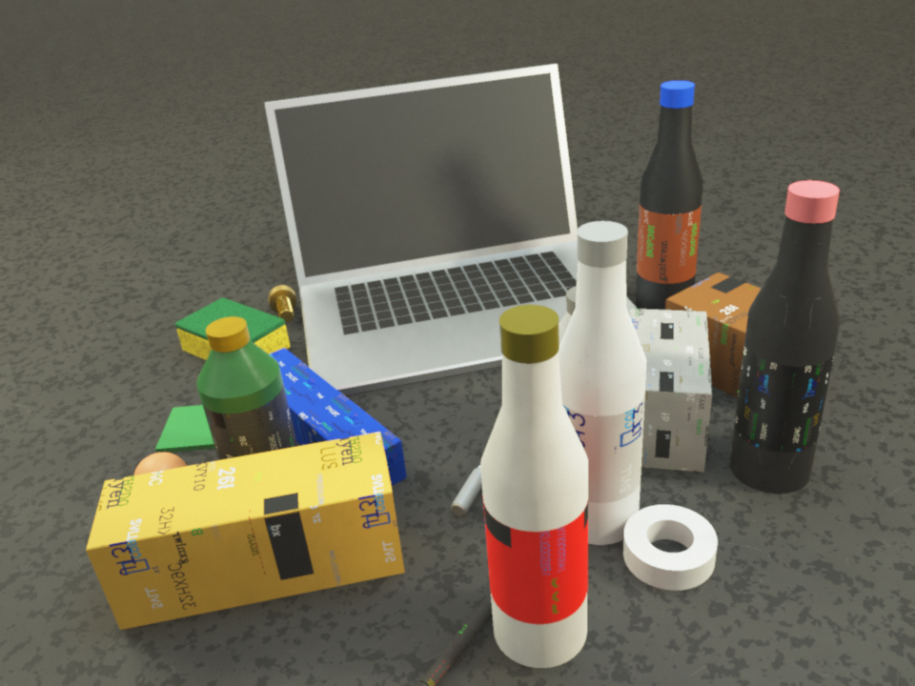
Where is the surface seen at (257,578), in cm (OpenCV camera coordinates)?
(-13.5, 16.0, 55.4)

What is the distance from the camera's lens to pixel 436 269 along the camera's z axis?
0.963 metres

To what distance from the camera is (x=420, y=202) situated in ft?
3.151

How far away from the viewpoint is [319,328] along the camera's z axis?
86.4cm

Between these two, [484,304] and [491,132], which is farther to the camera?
[491,132]

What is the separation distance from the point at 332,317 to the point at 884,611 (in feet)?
1.899

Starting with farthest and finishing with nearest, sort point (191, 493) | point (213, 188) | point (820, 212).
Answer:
point (213, 188) > point (191, 493) > point (820, 212)

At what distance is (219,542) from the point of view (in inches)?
20.95

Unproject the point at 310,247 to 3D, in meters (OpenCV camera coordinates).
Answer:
(-0.170, -0.111, 0.946)

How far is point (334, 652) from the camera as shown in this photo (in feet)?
1.724

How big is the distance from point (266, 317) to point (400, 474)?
275 millimetres

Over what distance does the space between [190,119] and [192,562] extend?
4.378 feet

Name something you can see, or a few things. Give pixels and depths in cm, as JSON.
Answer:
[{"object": "bottle", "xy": [669, 204], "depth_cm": 78.7}]

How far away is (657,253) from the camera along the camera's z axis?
818 mm

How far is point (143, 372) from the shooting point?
0.839 meters

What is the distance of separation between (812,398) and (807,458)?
58mm

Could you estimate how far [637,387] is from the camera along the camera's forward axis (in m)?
0.526

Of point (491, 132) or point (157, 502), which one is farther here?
point (491, 132)
